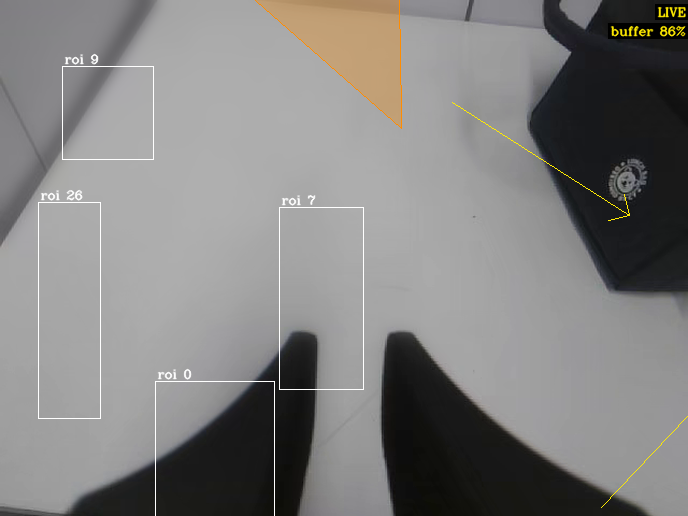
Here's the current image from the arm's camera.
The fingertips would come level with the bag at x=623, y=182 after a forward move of 299 millimeters.
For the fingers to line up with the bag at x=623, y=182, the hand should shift 211 millimeters to the right.
